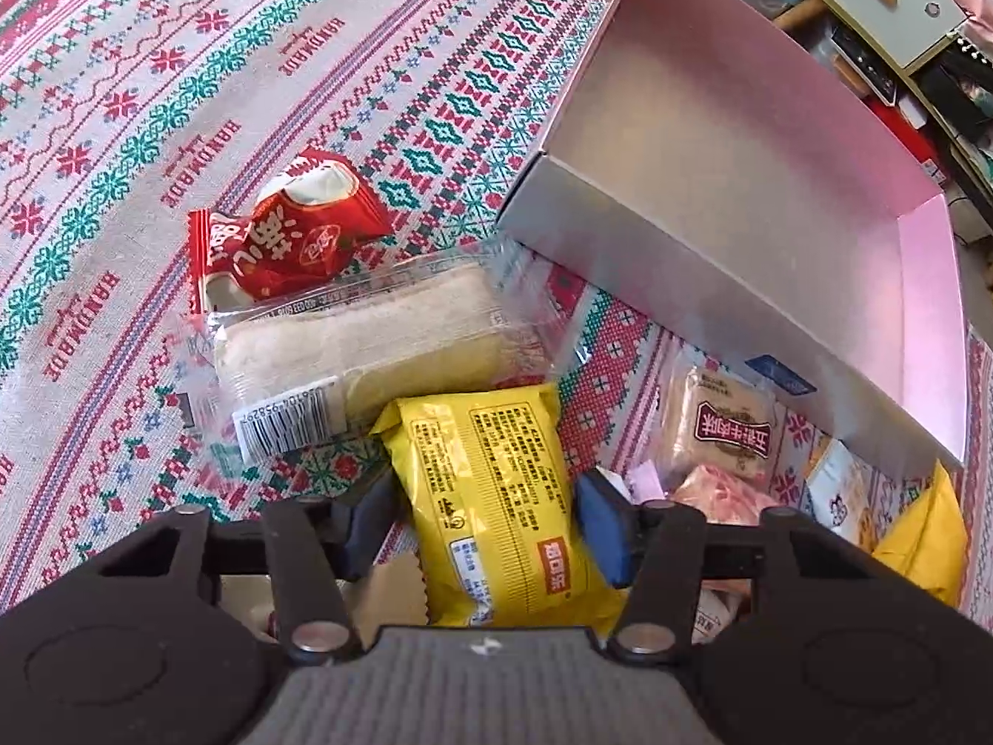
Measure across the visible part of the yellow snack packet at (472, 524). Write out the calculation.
True span ≈ 4.1 cm
Edges: (419, 541), (571, 495)
Span in pixels = √((571 - 419)² + (541 - 495)²) = 159 px
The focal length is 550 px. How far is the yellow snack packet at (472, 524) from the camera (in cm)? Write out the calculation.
Distance from the camera = focal length · true span / span in pixels = 550 · 4.1 / 159 = 14.2 cm
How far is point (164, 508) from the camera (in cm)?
14.0
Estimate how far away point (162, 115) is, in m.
0.167
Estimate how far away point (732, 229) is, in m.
0.239
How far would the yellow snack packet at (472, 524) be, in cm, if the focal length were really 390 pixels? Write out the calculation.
Distance from the camera = focal length · true span / span in pixels = 390 · 4.1 / 159 = 10.1 cm
